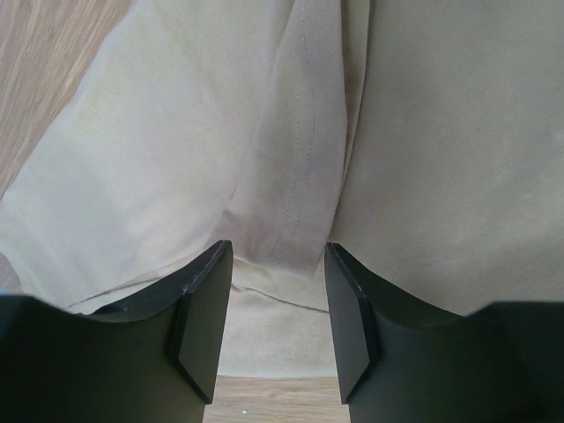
Prompt: Camera-to-point at (147,258) range in centimetres? Digits only.
Response: 26.5

Prompt: depth check: the point at (203,352) vs the point at (414,112), which is farther
Response: point at (414,112)

Prompt: How far away from the viewer does the point at (208,71) sit in centimetres? Digits only.
Response: 16.6

Prompt: What's the distance from my viewpoint to the point at (511,245) in centimetres? Digits only.
Response: 12.8

Prompt: Give the depth of the point at (193,351) relative to the camera. Use centimetres. Digits only.
Response: 8.9

Prompt: the depth at the point at (182,246) in centimetres? Digits only.
Response: 23.3

Prompt: What distance separates the point at (511,245) from the point at (208,71) in centimetres? Digits only.
Response: 15.0

Prompt: How far off is the point at (147,258) from the point at (203,352) in centimetres? Digits only.
Response: 18.3

